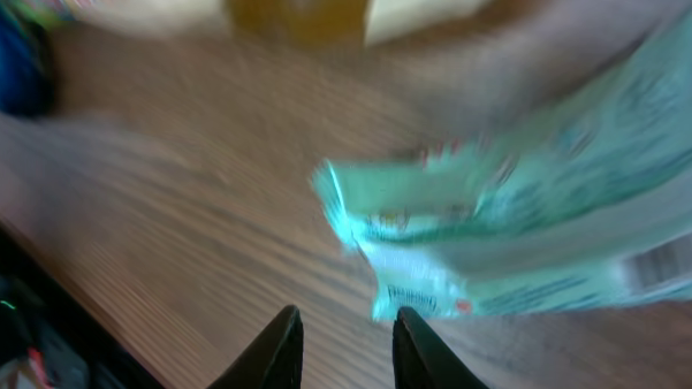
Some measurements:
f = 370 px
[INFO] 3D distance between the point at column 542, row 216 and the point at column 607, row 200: 1.6 centimeters
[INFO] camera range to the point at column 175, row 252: 25.4 centimeters
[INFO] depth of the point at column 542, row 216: 10.3 centimeters
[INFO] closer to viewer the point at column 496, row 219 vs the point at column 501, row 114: the point at column 496, row 219
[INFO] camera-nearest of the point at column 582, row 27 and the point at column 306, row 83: the point at column 582, row 27
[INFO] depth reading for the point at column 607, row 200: 9.8 centimeters
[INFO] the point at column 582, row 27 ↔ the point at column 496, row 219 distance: 7.0 centimeters
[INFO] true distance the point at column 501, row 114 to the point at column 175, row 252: 22.0 centimeters
